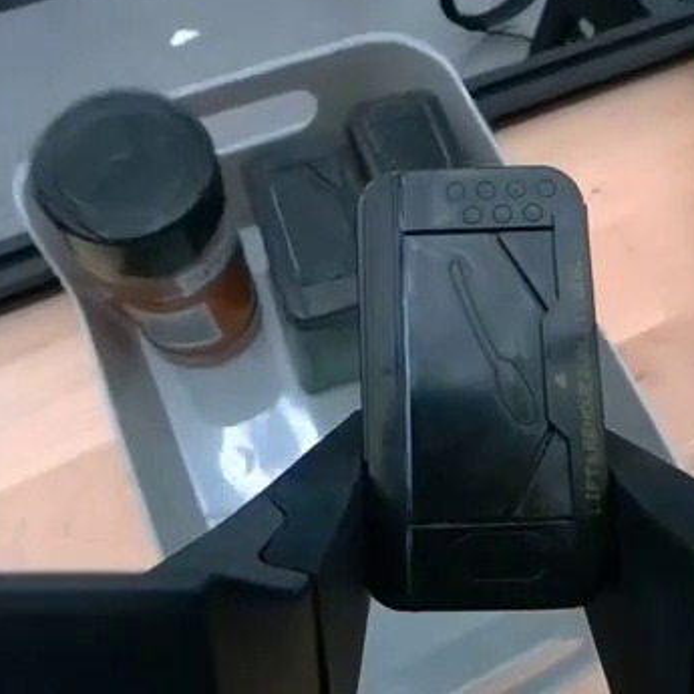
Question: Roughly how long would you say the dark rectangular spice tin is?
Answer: 0.055m

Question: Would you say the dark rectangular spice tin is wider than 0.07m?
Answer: no

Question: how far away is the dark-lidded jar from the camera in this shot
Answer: 0.156m

